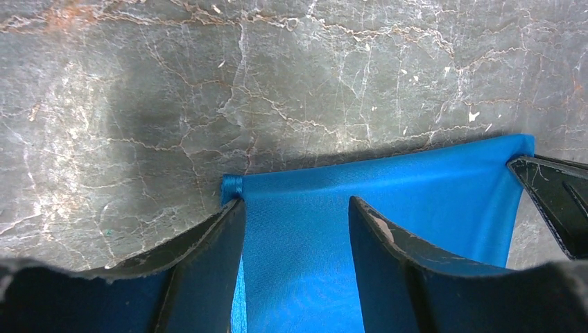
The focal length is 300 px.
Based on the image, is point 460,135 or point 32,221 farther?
point 460,135

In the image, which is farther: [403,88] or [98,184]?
[403,88]

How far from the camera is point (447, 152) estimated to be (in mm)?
207

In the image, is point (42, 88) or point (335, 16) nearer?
point (42, 88)

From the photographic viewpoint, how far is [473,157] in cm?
21.8

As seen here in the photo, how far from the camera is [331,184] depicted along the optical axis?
173 mm

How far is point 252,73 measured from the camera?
138 mm

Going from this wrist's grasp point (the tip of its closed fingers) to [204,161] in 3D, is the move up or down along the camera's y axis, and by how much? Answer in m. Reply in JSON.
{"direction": "up", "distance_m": 0.021}

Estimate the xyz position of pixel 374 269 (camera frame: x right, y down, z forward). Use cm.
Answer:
(2.5, 3.3, 9.8)

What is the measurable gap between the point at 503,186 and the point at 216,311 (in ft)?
0.799

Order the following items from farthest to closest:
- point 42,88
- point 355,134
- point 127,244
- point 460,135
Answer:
point 460,135 > point 355,134 > point 127,244 > point 42,88

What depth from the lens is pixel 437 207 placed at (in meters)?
0.219

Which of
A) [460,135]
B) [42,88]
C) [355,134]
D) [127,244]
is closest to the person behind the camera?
[42,88]

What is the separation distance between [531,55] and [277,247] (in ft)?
0.760

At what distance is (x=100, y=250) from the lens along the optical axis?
0.431 feet

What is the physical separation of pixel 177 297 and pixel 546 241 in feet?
1.302

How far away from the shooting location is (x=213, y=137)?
13.9 centimetres

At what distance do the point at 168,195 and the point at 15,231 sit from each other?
56 millimetres

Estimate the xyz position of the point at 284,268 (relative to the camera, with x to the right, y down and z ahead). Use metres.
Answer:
(-0.008, 0.060, 0.178)

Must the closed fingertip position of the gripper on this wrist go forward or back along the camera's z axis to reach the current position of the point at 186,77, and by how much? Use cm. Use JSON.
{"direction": "back", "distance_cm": 2.3}

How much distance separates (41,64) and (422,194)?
0.213 meters

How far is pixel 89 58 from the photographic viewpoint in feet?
0.363

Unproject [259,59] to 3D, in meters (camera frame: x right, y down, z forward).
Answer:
(-0.018, -0.050, 0.137)

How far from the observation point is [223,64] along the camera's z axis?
13.1cm

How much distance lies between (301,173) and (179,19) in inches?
3.56

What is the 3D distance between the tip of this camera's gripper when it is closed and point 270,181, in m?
0.018

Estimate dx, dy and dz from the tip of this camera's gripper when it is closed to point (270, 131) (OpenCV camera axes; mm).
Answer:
(-12, -36, 1)
